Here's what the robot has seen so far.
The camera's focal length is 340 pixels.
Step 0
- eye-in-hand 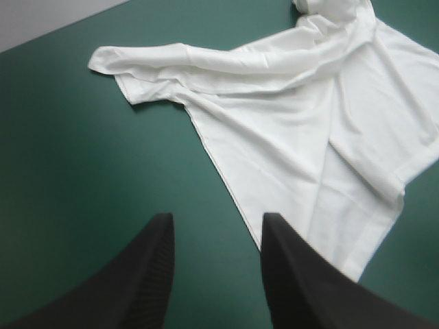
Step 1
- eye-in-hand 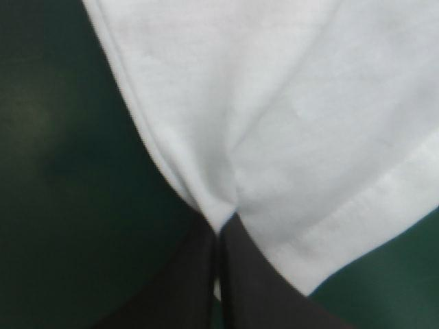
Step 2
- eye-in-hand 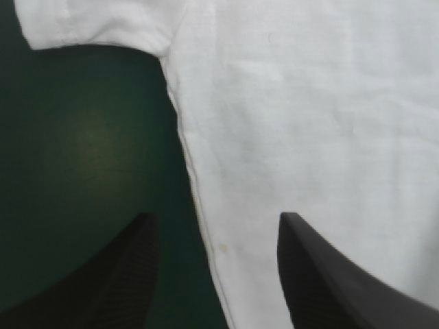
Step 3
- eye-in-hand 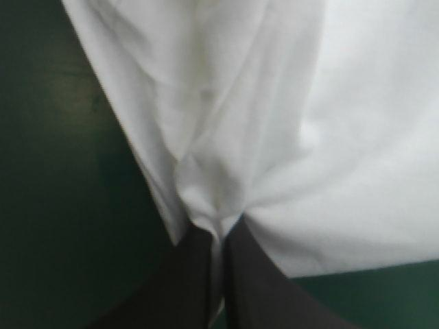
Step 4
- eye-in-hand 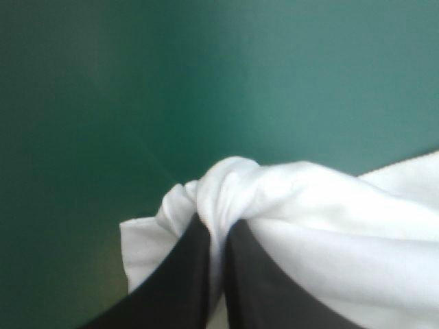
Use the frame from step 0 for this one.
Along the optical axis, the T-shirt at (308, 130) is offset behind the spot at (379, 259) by 8.4 centimeters.
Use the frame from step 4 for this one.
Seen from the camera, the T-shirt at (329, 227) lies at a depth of 13.5 centimeters.
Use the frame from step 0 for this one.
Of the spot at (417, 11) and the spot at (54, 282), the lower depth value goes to the spot at (54, 282).
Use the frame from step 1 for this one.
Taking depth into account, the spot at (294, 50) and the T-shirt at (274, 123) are 2.2 centimeters apart.
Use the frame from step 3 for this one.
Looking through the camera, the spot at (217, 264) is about 10.2 centimeters away.
